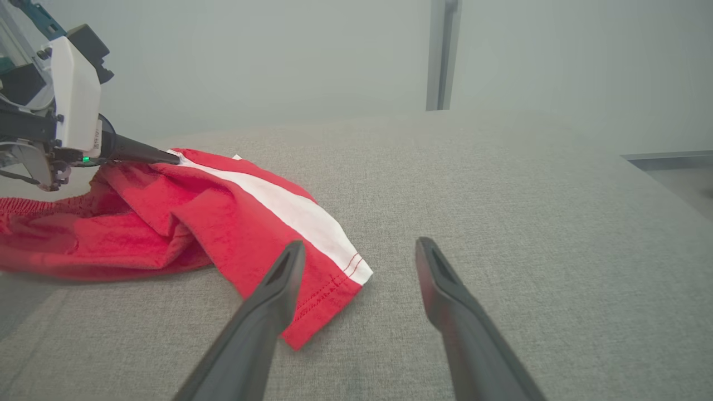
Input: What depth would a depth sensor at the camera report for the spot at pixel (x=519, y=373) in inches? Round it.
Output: The estimated depth of the spot at pixel (x=519, y=373) from the camera is 2 inches.
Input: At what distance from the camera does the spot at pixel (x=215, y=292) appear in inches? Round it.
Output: The estimated depth of the spot at pixel (x=215, y=292) from the camera is 7 inches.
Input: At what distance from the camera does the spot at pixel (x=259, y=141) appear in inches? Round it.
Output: The distance between the lens and the spot at pixel (x=259, y=141) is 14 inches.
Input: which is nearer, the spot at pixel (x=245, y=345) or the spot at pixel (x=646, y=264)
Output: Between the spot at pixel (x=646, y=264) and the spot at pixel (x=245, y=345), the nearer to the camera turns out to be the spot at pixel (x=245, y=345).
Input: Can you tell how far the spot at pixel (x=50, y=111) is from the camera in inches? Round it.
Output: The estimated depth of the spot at pixel (x=50, y=111) from the camera is 7 inches.
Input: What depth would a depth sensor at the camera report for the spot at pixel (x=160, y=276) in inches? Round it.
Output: The spot at pixel (x=160, y=276) appears at a camera distance of 8 inches.
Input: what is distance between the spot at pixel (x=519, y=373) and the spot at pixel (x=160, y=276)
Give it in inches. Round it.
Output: The spot at pixel (x=519, y=373) and the spot at pixel (x=160, y=276) sit about 9 inches from each other.
